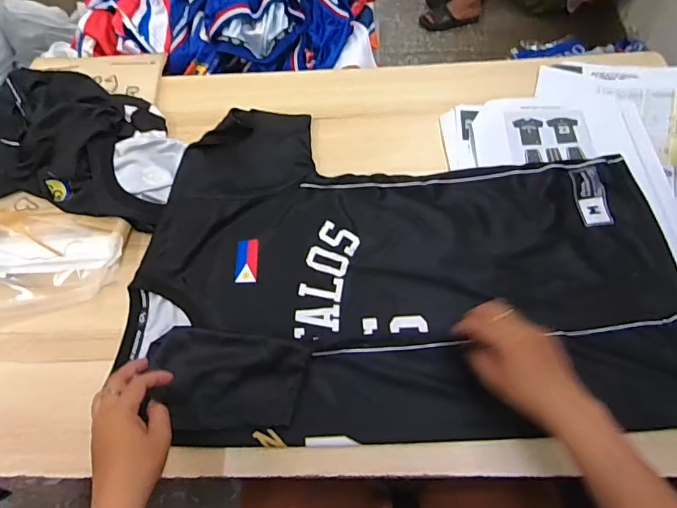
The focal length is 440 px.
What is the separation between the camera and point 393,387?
50.5cm

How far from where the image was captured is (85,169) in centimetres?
58.1

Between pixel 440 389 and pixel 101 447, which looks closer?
pixel 101 447

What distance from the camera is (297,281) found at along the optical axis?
0.572m

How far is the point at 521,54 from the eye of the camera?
5.693ft

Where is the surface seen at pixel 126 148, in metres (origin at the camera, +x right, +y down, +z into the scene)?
(-0.302, -0.149, 0.606)

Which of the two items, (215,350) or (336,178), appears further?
(336,178)

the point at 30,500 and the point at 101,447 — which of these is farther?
the point at 30,500

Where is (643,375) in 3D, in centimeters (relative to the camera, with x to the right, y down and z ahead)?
(34.4, 13.7, 50.5)

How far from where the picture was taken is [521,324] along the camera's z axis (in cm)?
43.9

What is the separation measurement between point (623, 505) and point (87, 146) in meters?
0.720

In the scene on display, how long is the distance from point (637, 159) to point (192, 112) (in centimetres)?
65.2

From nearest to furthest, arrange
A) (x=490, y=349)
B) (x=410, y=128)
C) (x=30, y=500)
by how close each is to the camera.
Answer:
(x=490, y=349), (x=410, y=128), (x=30, y=500)

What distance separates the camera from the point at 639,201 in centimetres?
57.9

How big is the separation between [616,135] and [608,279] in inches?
9.01

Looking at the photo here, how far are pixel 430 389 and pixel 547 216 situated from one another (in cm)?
27.4

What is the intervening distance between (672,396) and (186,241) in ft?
1.980

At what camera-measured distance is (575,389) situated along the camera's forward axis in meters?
0.423

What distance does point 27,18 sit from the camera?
1.459 m

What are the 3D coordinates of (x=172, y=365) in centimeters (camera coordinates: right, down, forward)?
(-19.9, 13.3, 51.3)

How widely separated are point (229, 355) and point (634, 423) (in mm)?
473

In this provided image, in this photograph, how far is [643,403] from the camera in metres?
0.502

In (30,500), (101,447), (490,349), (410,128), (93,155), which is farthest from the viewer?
(30,500)
